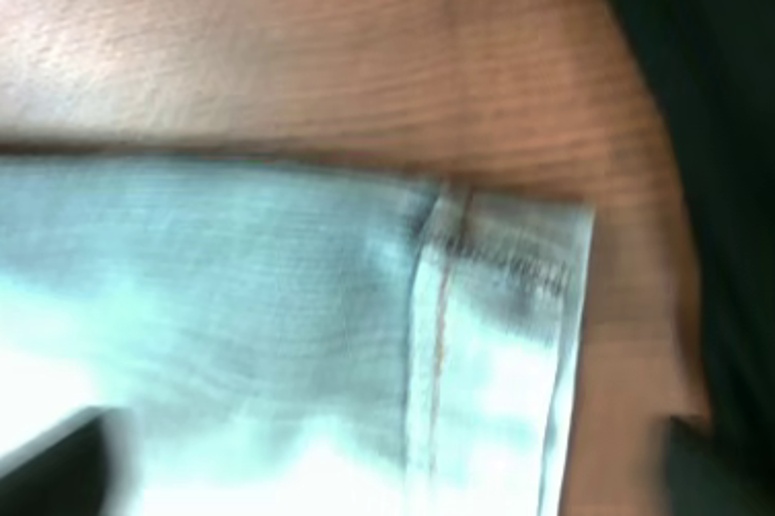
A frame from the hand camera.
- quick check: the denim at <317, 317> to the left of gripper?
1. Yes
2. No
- 1
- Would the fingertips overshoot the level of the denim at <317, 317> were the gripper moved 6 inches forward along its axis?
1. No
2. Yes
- 2
